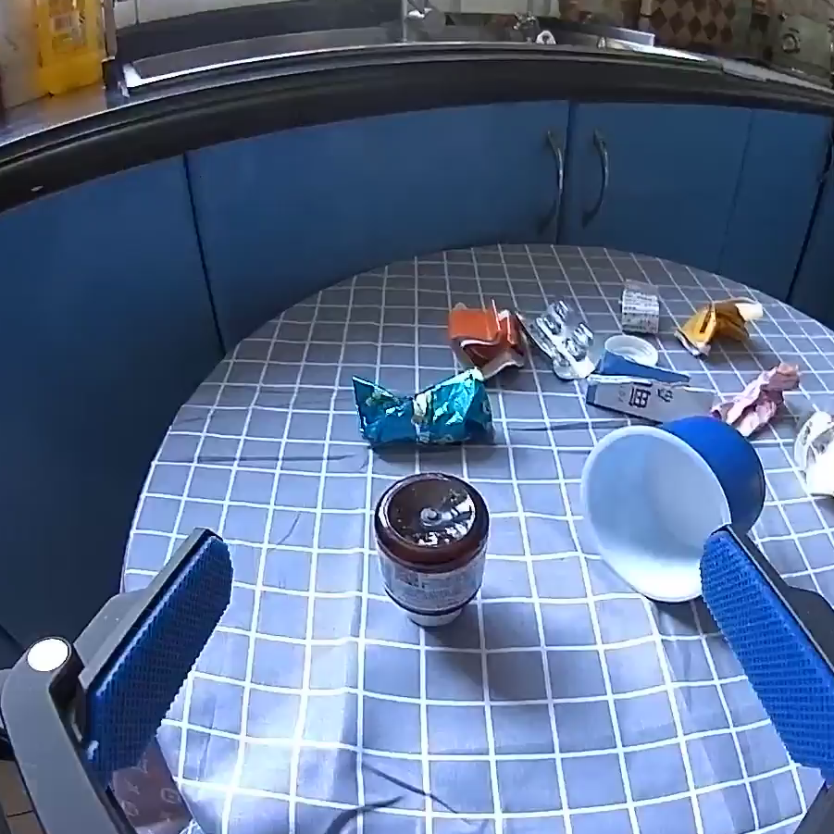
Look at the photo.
Operator: Does the blue-white carton at (637, 392) appear somewhere other than right of the photo's centre?
Robot: no
Operator: Rotating the picture 90 degrees counterclockwise, which would sit farther right, the pink wrapper at (757, 401) or the brown jar?
Robot: the brown jar
Operator: Would it be a mistake to say the yellow wrapper at (715, 322) is farther from the camera than the brown jar?
Robot: no
Operator: An arrow in the image starts at the blister pack and ends at the pink wrapper at (757, 401). Ignoring vertical movement, which way does it point, right or left?
Robot: right
Operator: With zero at the image's left edge, would a horizontal ruler reading at the blister pack exceed one at the yellow wrapper at (715, 322)?
Robot: no
Operator: Measuring in pixels up from the bottom edge of the photo, is the brown jar at a greater height than the blister pack?
Robot: no
